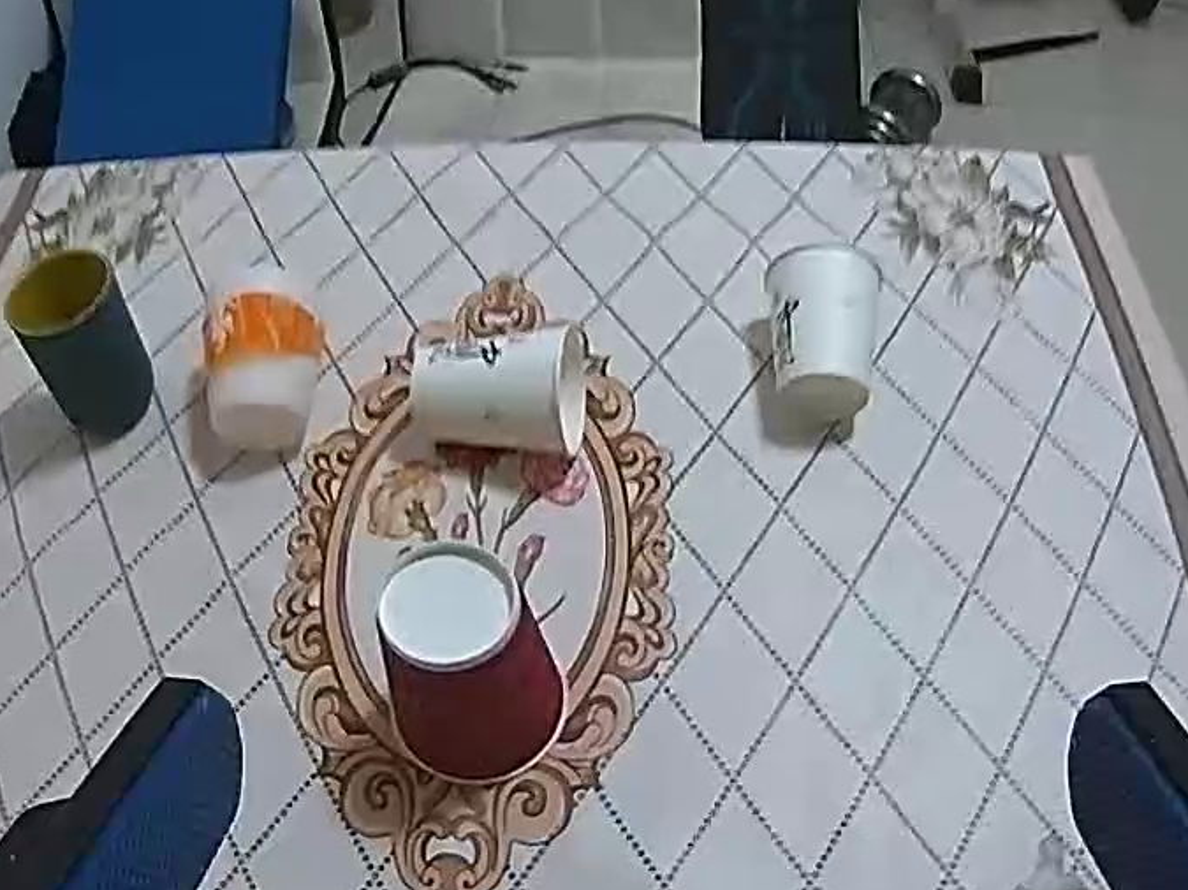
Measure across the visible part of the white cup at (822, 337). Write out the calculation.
True size: about 10.7 cm
Edge pixels: (822, 243), (822, 419)
Apparent size = 419 - 243 = 176 px
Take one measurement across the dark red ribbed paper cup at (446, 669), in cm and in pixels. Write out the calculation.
True size: about 7.3 cm
Edge pixels: (390, 694), (540, 628)
Apparent size = sqrt((540 - 390)^2 + (694 - 628)^2) = 164 px
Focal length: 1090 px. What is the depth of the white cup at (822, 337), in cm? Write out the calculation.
Distance from the camera = focal length * true size / apparent size = 1090 * 10.7 / 176 = 66.3 cm
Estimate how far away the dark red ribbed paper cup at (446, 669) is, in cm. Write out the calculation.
Distance from the camera = focal length * true size / apparent size = 1090 * 7.3 / 164 = 48.5 cm
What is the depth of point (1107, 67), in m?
2.274
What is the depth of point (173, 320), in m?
0.705
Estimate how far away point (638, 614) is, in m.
0.571
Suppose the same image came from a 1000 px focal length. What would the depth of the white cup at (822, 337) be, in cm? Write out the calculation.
Distance from the camera = focal length * true size / apparent size = 1000 * 10.7 / 176 = 60.8 cm
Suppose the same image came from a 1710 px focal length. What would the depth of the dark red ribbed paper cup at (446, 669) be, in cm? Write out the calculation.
Distance from the camera = focal length * true size / apparent size = 1710 * 7.3 / 164 = 76.1 cm
